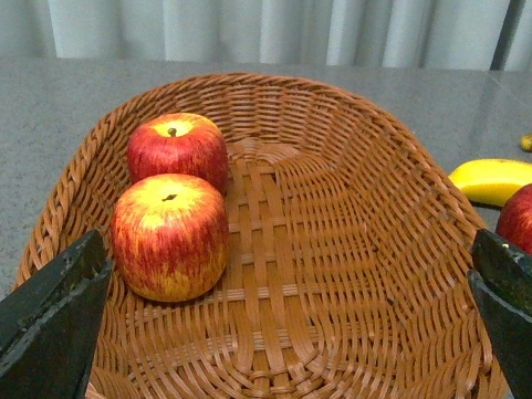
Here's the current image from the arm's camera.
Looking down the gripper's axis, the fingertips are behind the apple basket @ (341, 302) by 4 inches.
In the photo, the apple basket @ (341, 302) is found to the right of the gripper.
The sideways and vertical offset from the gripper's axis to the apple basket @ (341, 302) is 2 inches right and 6 inches down.
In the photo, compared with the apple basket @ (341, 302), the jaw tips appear higher.
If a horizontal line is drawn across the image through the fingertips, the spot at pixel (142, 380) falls below it.
